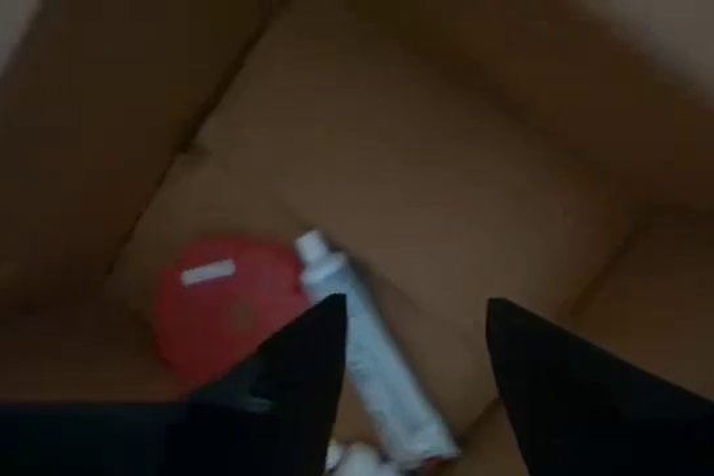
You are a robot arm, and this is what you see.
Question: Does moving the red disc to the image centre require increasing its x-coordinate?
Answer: yes

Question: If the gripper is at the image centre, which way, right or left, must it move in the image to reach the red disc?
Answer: left

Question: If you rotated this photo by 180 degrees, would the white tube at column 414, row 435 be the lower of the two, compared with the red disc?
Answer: no

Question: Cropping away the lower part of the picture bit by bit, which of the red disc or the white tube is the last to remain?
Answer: the red disc

